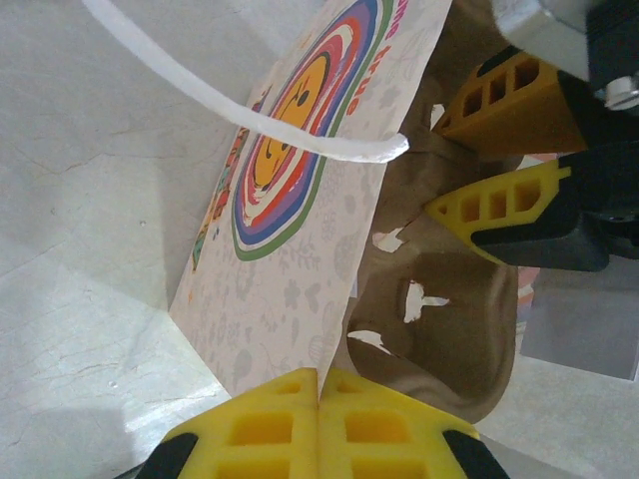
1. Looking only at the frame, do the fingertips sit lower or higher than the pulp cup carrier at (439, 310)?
lower
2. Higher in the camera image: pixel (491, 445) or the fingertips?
the fingertips
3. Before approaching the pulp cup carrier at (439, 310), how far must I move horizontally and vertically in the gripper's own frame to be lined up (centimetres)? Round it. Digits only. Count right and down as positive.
(6, 4)
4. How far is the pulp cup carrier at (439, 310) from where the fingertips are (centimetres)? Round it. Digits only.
12
